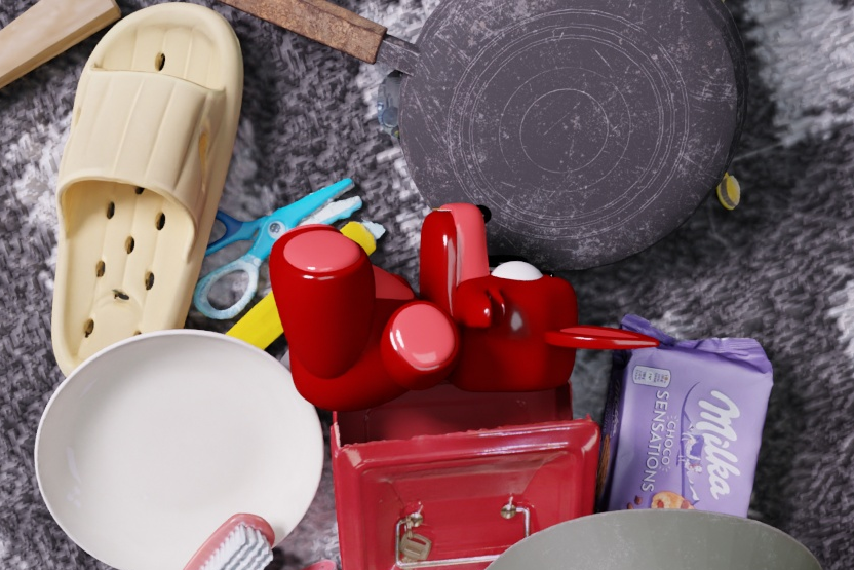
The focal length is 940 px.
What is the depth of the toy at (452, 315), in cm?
54.8
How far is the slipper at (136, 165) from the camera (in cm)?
59.5
